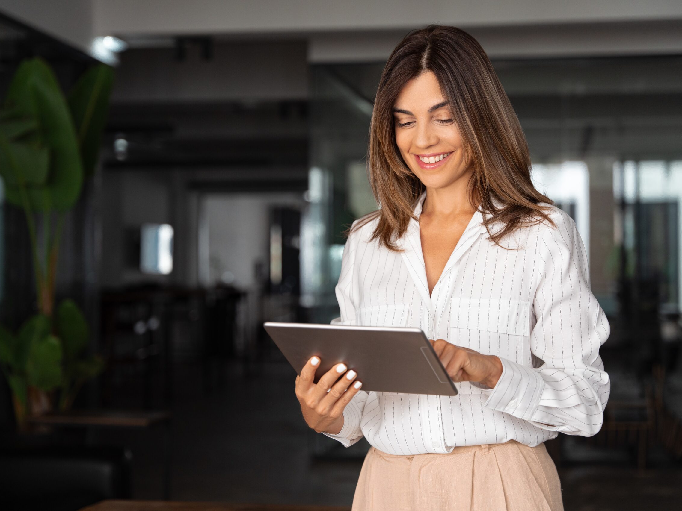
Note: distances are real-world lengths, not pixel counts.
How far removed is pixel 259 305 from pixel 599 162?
938 centimetres

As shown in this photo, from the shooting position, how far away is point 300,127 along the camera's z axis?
808cm

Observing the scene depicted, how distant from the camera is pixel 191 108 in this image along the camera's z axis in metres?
6.71

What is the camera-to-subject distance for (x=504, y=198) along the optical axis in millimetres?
1196

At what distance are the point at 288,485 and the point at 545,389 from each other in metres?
3.33

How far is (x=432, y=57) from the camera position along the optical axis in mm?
1171

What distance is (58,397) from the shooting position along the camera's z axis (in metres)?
4.10

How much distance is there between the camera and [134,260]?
10547 mm

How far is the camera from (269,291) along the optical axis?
44.1 ft

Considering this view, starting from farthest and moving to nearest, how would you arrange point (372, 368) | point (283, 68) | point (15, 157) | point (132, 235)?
point (132, 235)
point (283, 68)
point (15, 157)
point (372, 368)

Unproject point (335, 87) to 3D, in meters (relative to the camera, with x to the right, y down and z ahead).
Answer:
(-0.03, -1.11, 4.70)

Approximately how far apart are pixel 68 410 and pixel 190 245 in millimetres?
8759

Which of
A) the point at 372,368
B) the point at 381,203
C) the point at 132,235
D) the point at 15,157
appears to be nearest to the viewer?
the point at 372,368

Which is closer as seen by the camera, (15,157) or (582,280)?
(582,280)

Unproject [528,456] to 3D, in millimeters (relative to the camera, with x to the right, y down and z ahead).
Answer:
(300, 322, 1149)

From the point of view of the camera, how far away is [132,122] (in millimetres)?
7464

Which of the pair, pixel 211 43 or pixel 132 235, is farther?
pixel 132 235

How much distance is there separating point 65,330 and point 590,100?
342cm

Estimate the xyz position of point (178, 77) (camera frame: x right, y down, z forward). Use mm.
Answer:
(-1430, -1560, 6247)

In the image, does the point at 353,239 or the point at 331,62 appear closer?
the point at 353,239

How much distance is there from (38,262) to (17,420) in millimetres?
797

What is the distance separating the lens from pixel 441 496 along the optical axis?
113cm

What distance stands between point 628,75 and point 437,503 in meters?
4.07
